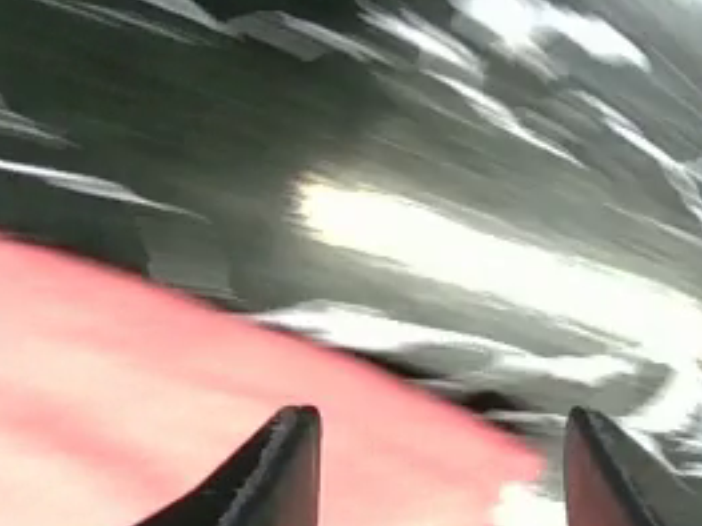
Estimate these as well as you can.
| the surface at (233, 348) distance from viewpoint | 20 centimeters |
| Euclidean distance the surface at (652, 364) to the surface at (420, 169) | 6 centimeters |
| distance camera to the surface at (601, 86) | 17 centimeters |
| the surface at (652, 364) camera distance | 20 centimeters |
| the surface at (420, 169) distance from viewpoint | 18 centimeters |
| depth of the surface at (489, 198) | 18 centimeters |
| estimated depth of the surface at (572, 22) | 17 centimeters |
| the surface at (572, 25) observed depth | 17 centimeters |
